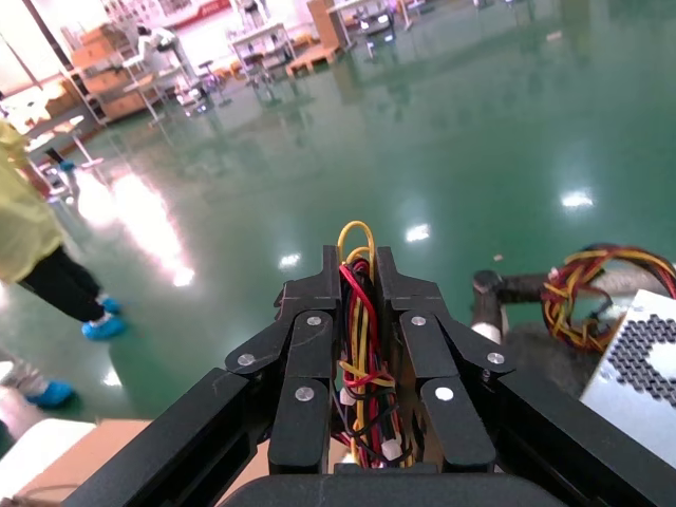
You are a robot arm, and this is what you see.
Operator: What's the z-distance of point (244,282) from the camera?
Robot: 2.35 metres
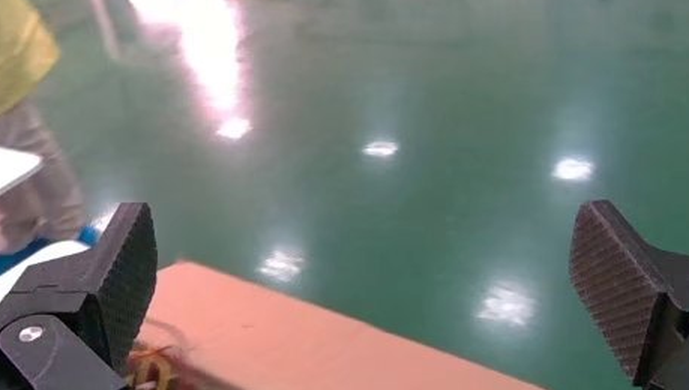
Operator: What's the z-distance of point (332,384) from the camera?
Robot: 0.46 metres
